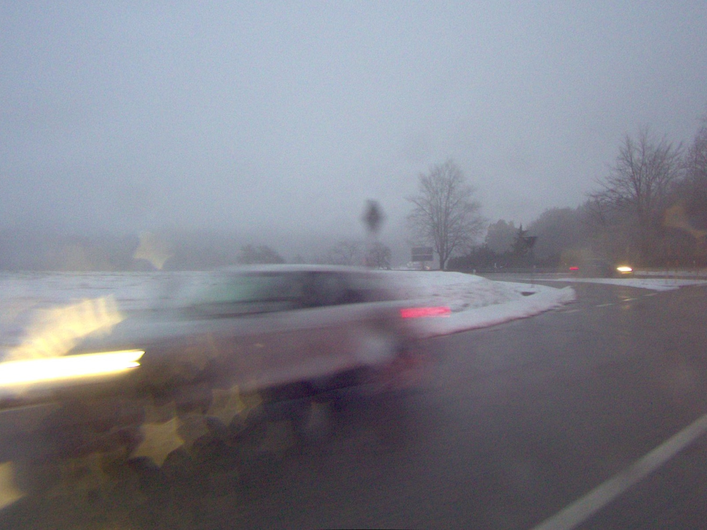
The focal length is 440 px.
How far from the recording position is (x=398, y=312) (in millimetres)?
4996

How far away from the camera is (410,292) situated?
5.25 m

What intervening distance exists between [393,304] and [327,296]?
34.4 inches

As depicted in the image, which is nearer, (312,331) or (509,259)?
(312,331)

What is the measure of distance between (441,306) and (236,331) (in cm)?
266

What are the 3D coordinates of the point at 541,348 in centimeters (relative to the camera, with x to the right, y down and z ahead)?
(333, 142, 758)

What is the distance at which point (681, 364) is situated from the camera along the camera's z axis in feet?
20.8

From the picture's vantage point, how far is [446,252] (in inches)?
2498

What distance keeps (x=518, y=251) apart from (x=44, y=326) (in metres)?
73.4

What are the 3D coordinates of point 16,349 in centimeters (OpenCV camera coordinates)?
(-547, 132, 727)

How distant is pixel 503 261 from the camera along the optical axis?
241 feet

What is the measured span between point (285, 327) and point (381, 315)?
1187 mm

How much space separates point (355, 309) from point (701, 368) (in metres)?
5.28

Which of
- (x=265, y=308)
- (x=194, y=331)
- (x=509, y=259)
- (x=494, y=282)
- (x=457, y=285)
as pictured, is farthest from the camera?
(x=509, y=259)

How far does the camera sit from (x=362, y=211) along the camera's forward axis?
924 centimetres

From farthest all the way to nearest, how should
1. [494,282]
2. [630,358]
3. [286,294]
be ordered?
[494,282] > [630,358] > [286,294]

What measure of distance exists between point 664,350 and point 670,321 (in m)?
4.04

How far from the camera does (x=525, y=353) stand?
7252mm

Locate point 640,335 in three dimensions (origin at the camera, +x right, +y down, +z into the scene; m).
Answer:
(5.91, 1.39, 8.75)

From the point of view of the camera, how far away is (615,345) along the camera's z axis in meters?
7.65

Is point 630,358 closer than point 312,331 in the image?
No

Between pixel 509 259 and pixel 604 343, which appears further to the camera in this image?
pixel 509 259

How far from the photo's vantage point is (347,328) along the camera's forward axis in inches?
178
